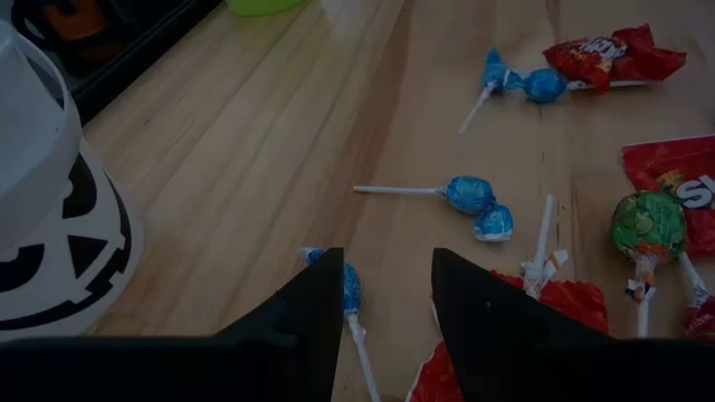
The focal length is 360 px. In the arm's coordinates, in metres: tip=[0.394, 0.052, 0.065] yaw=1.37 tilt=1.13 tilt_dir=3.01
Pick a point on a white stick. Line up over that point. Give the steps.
White stick: pixel (359, 338)
Spot straight below the gripper: (405, 351)
Gap right in the image ≈ -0.019 m
Gap up in the image ≈ 0.005 m
Image right, in the arm's axes = (cos(yaw), sin(yaw)) = (cos(1.37), sin(1.37)) = (0.199, 0.980)
Image up, in the arm's axes = (-sin(yaw), cos(yaw)) = (-0.980, 0.199)
Move = gap right * image right + gap up * image up = -0.019 * (0.199, 0.980) + 0.005 * (-0.980, 0.199) = (-0.009, -0.018) m
Goal = tip + move = (0.394, 0.052) + (-0.009, -0.018) = (0.385, 0.034) m
Distance to move = sqrt((-0.009)^2 + (-0.018)^2) = 0.02012 m
Lined up to begin with (within 0.02 m)? 0.02012 >= 0.02, so no
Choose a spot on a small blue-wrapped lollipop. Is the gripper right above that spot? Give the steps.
Small blue-wrapped lollipop: pixel (467, 193)
Spot straight below the gripper: (405, 351)
Gap right in the image ≈ 0.039 m
Gap up in the image ≈ 0.070 m
Image right, in the arm's axes = (cos(yaw), sin(yaw)) = (cos(1.37), sin(1.37)) = (0.199, 0.980)
Image up, in the arm's axes = (-sin(yaw), cos(yaw)) = (-0.980, 0.199)
Move = gap right * image right + gap up * image up = 0.039 * (0.199, 0.980) + 0.070 * (-0.980, 0.199) = (-0.061, 0.052) m
Goal = tip + move = (0.394, 0.052) + (-0.061, 0.052) = (0.333, 0.104) m
Distance to move = sqrt((-0.061)^2 + 0.052^2) = 0.080 m
Lined up (within 0.02 m)? 0.080 >= 0.02, so no
